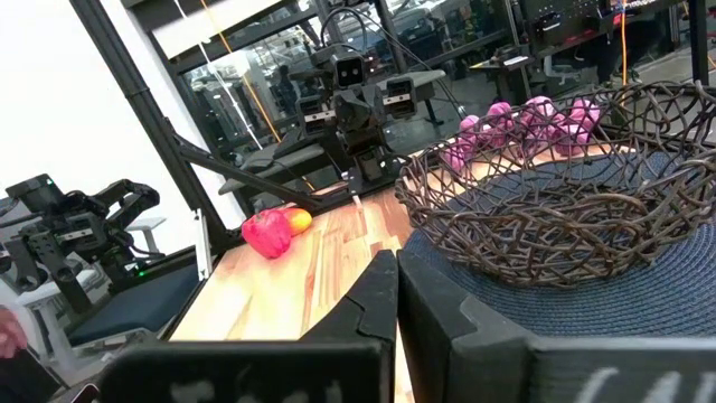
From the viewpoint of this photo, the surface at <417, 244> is 49.0 cm away.
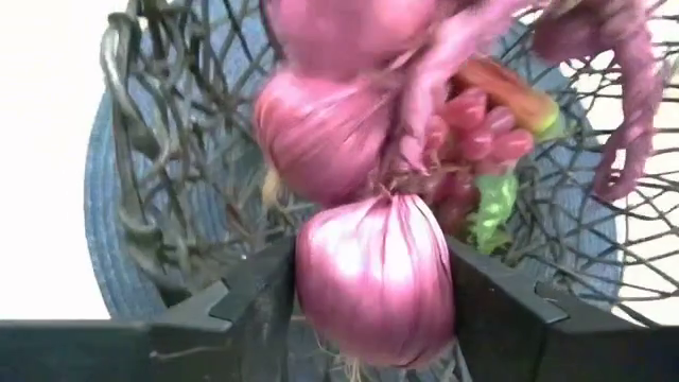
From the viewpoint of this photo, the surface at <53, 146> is 18.8 cm away.
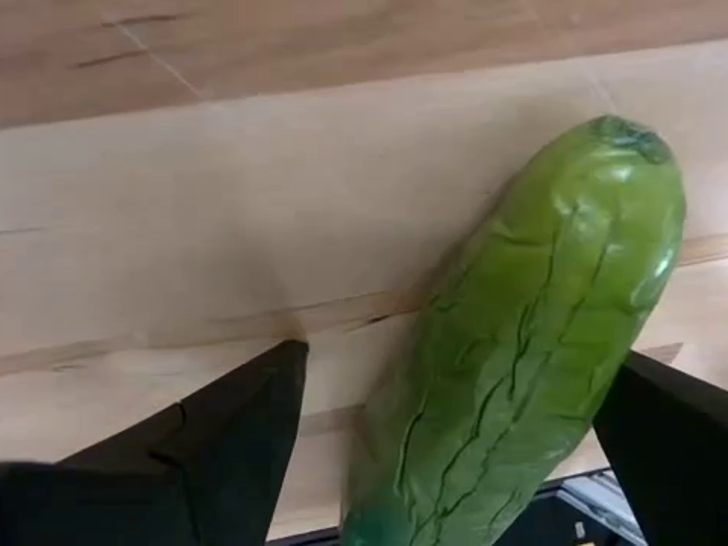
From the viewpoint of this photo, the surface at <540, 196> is 7.2 cm away.
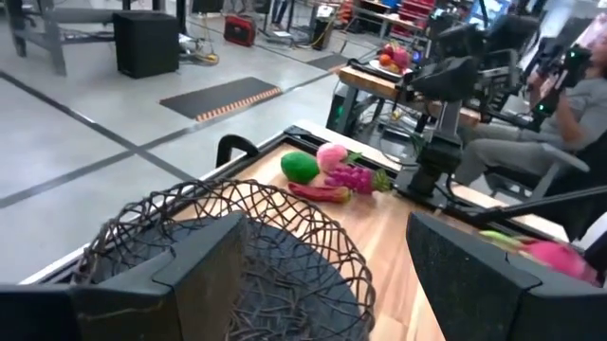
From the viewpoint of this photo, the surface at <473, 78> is 52.9 cm away.
